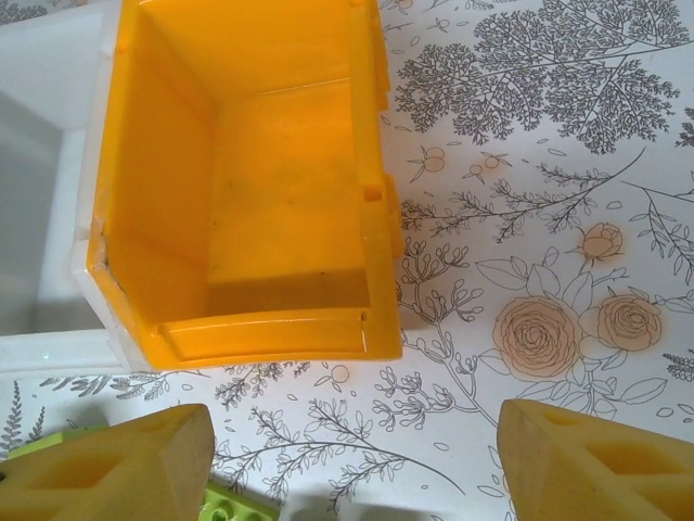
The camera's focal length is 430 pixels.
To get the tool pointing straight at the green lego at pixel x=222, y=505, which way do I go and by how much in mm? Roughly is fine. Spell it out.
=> Left: sixty-two millimetres, then down: one hundred twenty millimetres.
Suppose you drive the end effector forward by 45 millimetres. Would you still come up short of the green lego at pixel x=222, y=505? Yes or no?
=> Yes.
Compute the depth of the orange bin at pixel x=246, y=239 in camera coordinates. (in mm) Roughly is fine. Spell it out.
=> Two hundred forty-one millimetres.
